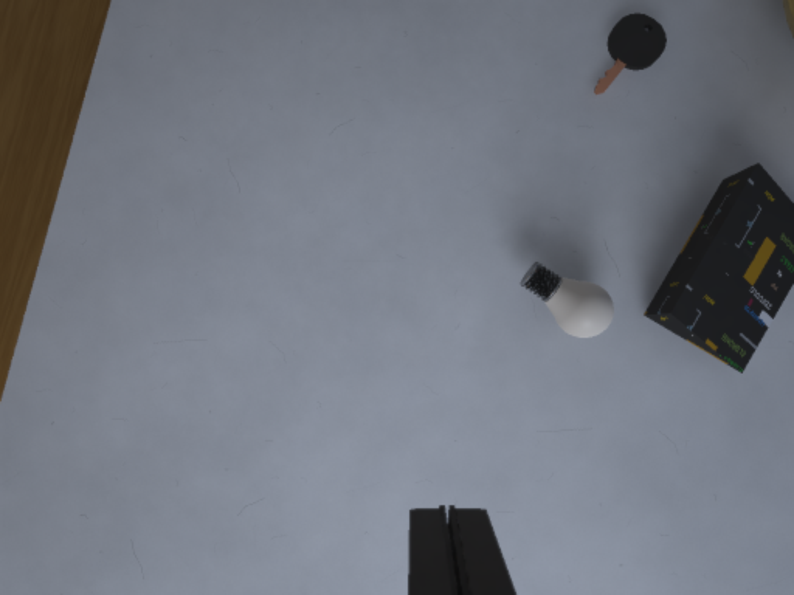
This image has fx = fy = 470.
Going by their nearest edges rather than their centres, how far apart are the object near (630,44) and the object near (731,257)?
around 67 mm

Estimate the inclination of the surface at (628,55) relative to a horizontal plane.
around 1 degree

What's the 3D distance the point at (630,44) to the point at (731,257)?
around 116 mm

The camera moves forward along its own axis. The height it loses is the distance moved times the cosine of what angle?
around 4 degrees

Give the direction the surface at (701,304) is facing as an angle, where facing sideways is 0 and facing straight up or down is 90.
around 66 degrees

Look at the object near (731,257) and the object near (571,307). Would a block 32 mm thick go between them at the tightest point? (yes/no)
no

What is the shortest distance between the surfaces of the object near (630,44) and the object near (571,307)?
around 93 mm

